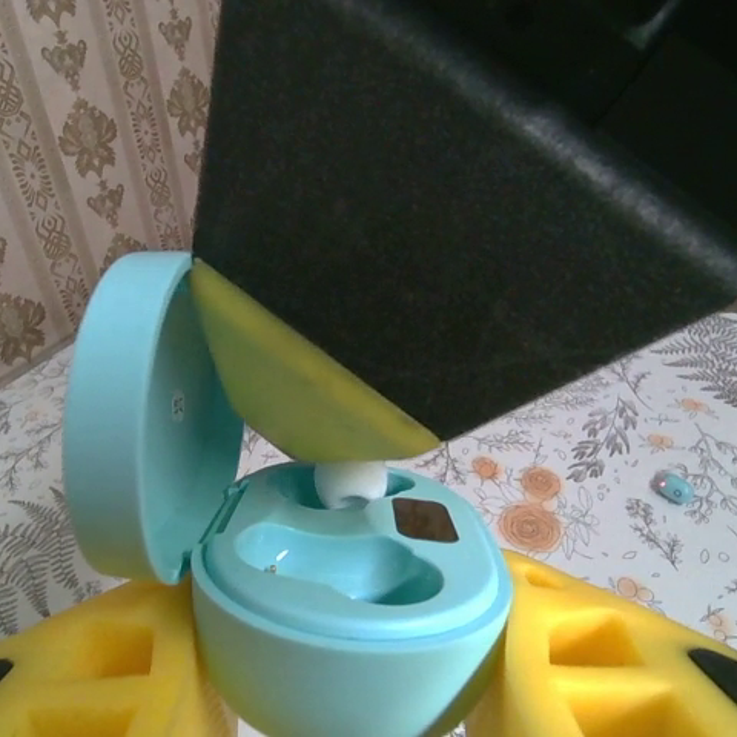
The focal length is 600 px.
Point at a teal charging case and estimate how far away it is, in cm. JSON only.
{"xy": [355, 607], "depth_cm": 5.9}
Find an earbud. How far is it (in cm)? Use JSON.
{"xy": [349, 482], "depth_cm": 8.5}
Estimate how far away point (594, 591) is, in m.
0.073
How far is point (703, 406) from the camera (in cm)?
47.5
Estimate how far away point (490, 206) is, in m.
0.055
